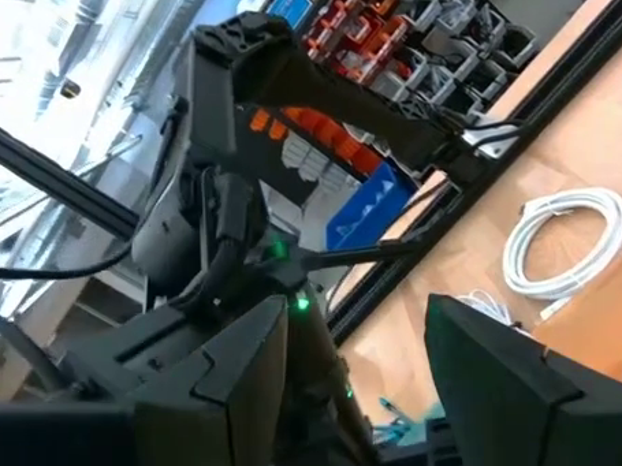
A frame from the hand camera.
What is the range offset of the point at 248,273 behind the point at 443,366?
13.1 cm
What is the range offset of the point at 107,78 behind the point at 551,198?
357.6 cm
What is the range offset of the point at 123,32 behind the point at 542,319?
355.7 cm
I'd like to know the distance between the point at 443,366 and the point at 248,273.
14.4 cm
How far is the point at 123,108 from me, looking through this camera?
433.8 cm
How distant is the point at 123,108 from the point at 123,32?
70.8 cm
